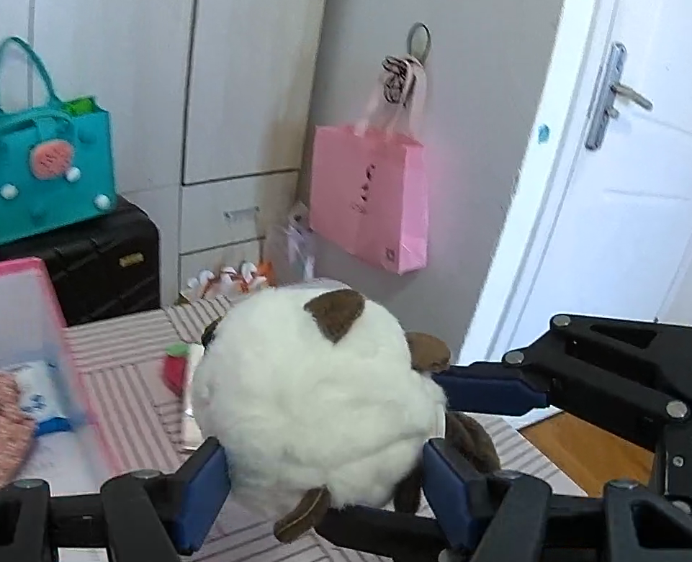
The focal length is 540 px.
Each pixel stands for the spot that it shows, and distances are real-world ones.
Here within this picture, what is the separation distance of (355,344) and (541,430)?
1433 millimetres

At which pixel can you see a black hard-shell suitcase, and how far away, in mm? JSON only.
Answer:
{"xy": [104, 270], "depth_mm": 924}

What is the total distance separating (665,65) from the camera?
954mm

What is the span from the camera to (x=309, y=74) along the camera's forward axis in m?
1.291

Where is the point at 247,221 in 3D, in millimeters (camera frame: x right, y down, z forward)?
(-257, -159, 1390)

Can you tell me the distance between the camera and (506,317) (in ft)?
3.552

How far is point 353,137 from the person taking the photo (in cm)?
112.7

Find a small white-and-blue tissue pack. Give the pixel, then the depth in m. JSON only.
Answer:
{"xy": [50, 396], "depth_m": 0.367}

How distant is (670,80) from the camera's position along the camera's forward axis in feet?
3.245

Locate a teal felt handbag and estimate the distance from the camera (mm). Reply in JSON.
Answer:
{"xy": [35, 180], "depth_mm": 801}

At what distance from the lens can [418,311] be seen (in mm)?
1152

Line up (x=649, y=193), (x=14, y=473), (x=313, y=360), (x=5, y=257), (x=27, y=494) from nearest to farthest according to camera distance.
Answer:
(x=27, y=494) < (x=313, y=360) < (x=14, y=473) < (x=5, y=257) < (x=649, y=193)

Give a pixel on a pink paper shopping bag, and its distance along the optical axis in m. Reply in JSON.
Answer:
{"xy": [370, 198], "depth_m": 1.112}

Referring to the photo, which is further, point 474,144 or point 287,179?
point 287,179

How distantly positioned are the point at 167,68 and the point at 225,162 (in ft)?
0.950

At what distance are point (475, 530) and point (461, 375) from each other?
9.1 cm

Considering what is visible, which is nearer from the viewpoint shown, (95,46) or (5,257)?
(5,257)

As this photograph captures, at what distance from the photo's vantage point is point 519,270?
1030 mm

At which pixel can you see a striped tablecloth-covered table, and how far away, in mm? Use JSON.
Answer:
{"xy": [147, 378], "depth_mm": 438}

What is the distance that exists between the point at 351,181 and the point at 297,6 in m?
0.462

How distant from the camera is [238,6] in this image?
3.515ft

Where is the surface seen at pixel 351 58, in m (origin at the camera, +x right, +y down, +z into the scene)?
(0.017, -0.531, 1.207)
